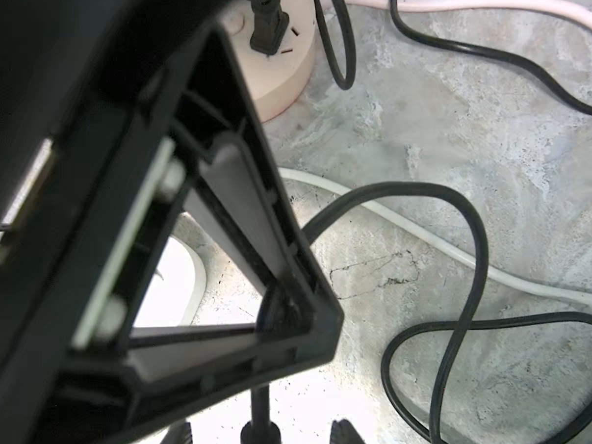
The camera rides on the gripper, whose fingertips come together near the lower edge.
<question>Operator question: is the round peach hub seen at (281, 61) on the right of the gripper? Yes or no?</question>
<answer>yes</answer>
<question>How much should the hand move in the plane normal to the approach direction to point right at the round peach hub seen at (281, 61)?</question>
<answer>right 0.6 in, then up 3.7 in</answer>
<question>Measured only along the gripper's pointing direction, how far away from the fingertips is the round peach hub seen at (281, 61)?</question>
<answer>6.9 in</answer>
